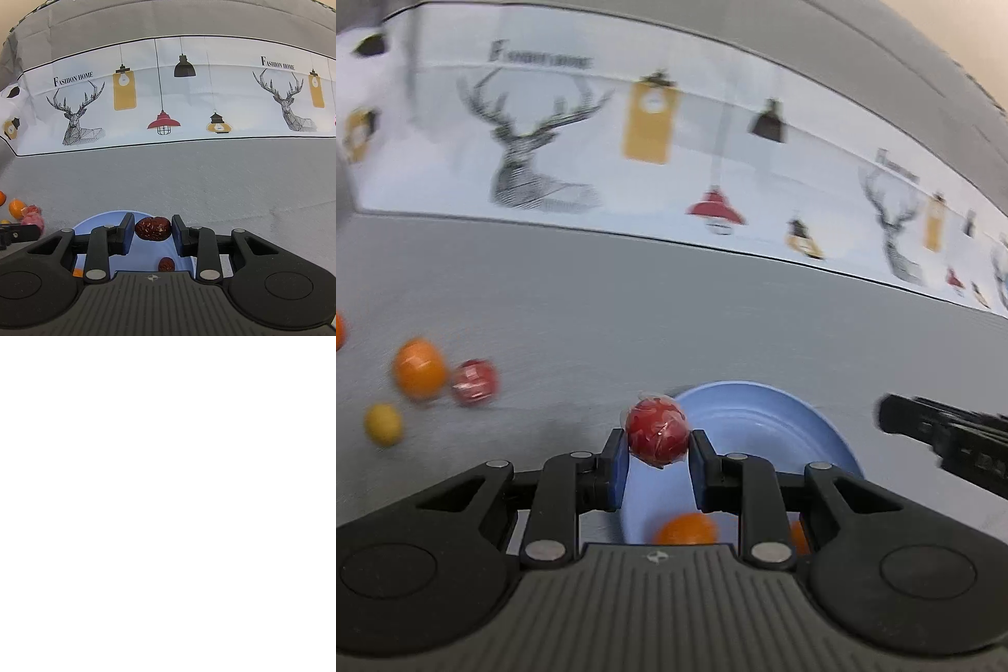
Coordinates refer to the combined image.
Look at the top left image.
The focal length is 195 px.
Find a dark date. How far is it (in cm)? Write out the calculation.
Pixel: (153, 229)
Edge pixels: (153, 216), (153, 241)
Size in the image = 241 - 216 = 25 px
Physical size ~ 1.7 cm
Depth = focal length * physical size / size in the image = 195 * 1.7 / 25 = 13.3 cm
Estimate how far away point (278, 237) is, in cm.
23.8
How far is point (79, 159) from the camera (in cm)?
43.7
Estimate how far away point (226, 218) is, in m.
0.282
